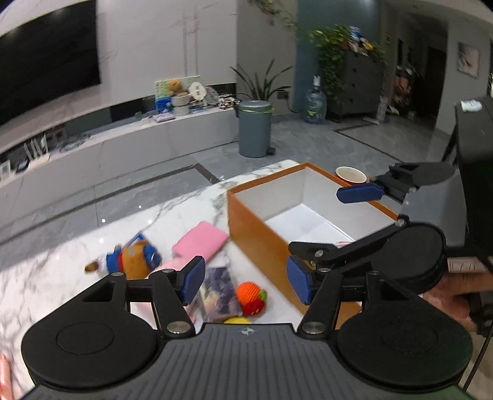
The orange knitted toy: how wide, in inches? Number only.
2
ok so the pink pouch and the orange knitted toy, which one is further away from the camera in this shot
pink pouch
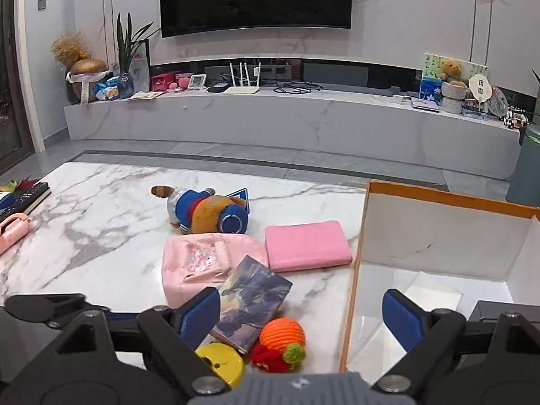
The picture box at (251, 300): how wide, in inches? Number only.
2
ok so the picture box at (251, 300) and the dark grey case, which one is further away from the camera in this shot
picture box
